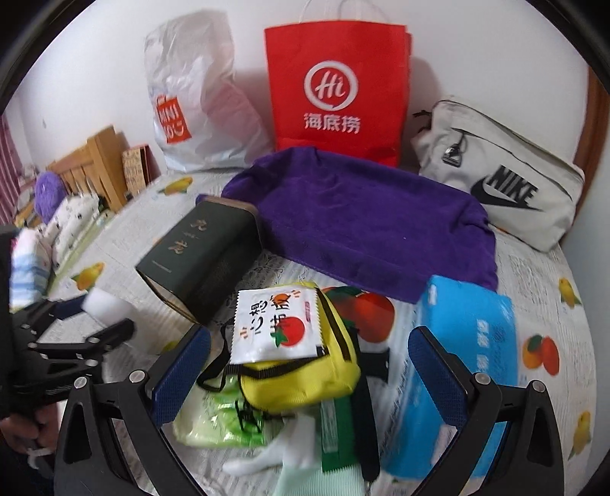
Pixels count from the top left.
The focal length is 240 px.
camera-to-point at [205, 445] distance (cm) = 11.2
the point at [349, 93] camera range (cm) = 28.9
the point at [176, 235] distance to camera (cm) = 20.3
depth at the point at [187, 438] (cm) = 11.3
